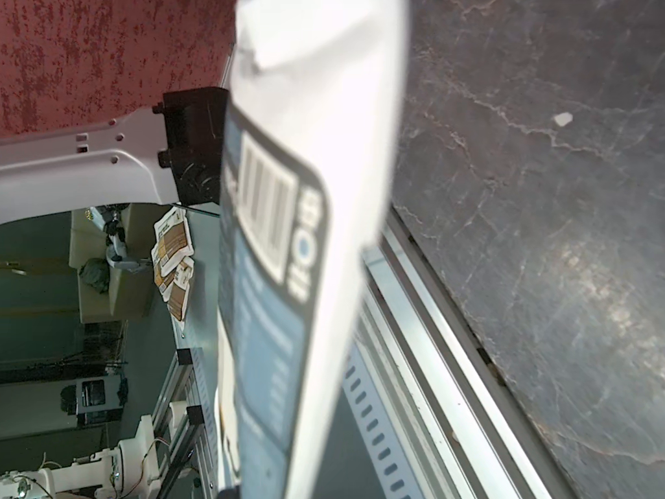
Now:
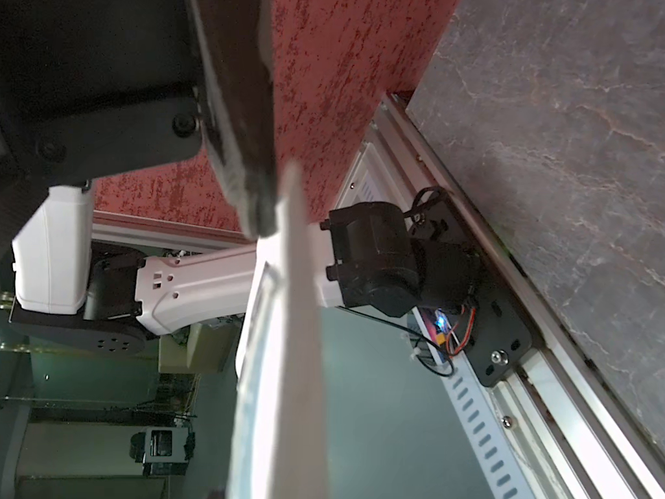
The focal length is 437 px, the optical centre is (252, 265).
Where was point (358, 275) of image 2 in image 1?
[193, 161]
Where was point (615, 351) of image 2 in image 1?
[427, 220]
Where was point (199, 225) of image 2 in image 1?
hidden
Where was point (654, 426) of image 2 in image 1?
[454, 285]
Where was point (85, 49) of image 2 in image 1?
moved
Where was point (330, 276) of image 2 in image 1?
[163, 162]
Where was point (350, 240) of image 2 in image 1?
[187, 123]
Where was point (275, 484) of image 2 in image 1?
moved
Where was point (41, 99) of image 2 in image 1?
moved
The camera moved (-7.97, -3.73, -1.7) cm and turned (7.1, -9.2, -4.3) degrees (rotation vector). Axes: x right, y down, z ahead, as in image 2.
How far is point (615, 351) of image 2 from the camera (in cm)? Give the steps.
Match in image 1: (427, 220)
Lens distortion: small
With the camera's turn undone = (427, 220) rotated by (-7.1, 9.2, 4.3) degrees = (515, 290)
Parallax in x = 515 - 615 = -100 px
Pixels from centre = 515 - 252 = 263 px
Depth = (focal length * move right - pixels from centre * move ahead) / parallax = (437 * (-7.97) - 263 * (-1.7)) / (-100) = (-3482.89 - (-447.1)) / (-100) = -3035.79 / (-100) = 30.4 cm
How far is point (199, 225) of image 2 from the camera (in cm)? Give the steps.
Match in image 1: hidden, so can't triangulate
Depth by eye ~ 76.4 cm
